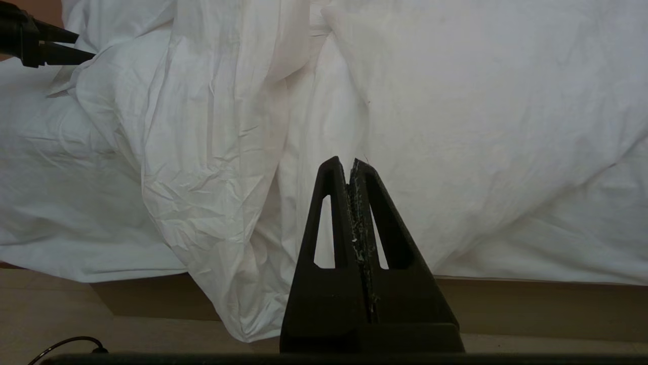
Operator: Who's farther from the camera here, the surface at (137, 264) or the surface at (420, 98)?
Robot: the surface at (137, 264)
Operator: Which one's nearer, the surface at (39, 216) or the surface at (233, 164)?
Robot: the surface at (233, 164)
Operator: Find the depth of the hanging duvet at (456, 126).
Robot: 33.9 cm
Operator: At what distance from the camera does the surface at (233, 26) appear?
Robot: 34.8 cm
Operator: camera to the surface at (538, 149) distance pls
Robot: 33.9 cm
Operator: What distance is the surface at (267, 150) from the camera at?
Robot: 34.5 cm
